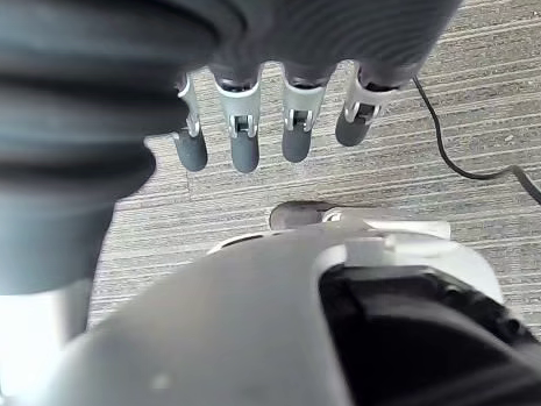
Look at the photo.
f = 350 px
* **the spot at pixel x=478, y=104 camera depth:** 61.5 centimeters
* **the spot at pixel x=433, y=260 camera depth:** 9.3 centimeters
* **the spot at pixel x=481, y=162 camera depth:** 61.2 centimeters
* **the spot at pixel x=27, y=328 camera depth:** 7.1 centimeters
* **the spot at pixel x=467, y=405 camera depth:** 3.8 centimeters
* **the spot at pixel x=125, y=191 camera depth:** 5.7 centimeters
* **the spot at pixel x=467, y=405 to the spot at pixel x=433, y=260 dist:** 5.9 centimeters
